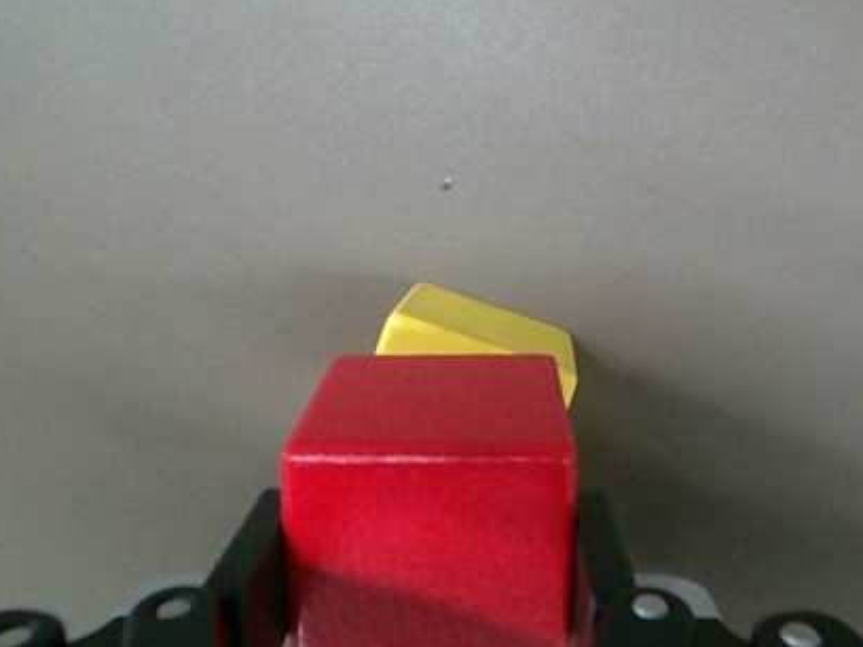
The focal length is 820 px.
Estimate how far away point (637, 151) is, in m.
0.242
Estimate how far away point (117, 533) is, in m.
0.264
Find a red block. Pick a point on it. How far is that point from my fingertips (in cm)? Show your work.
Where the fingertips would meet: at (433, 534), depth ~ 16.4 cm
Red block: at (430, 521), depth ~ 13.5 cm
Forward = object depth - fingertip depth = 13.5 - 16.4 = -2.9 cm
Right of the fingertips ~ 0.1 cm
Down from the fingertips ~ -1.3 cm
Straight-line distance = sqrt(forward**2 + right**2 + down**2) = sqrt((-2.9)**2 + 0.1**2 + (-1.3)**2) = 3.2 cm
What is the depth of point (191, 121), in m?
0.249
